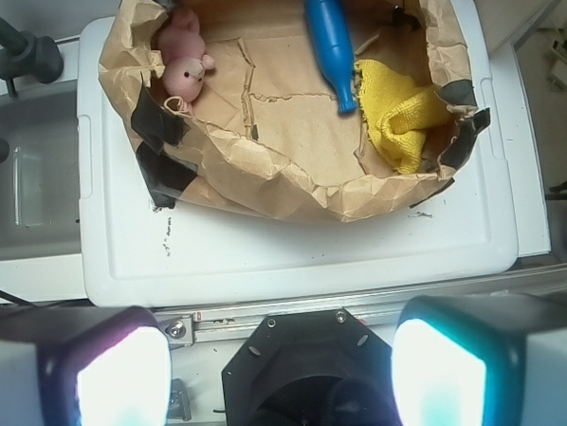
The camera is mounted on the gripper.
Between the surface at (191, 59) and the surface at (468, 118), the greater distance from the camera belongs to the surface at (191, 59).
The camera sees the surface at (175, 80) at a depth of 26.2cm.
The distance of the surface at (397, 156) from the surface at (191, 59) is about 19.7cm.
